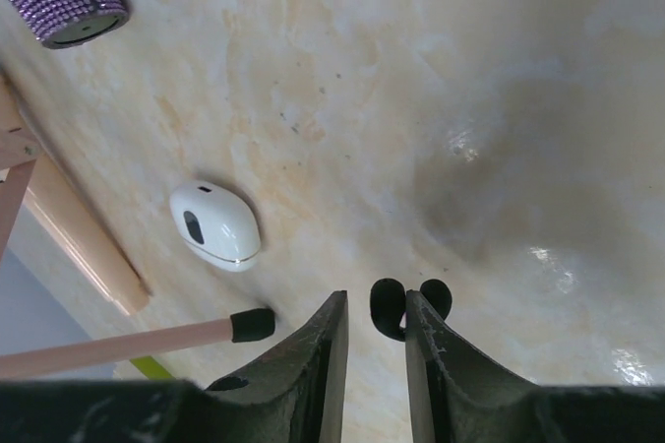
the charging case distance from lens: 8.0 inches
the charging case width across: 2.1 inches
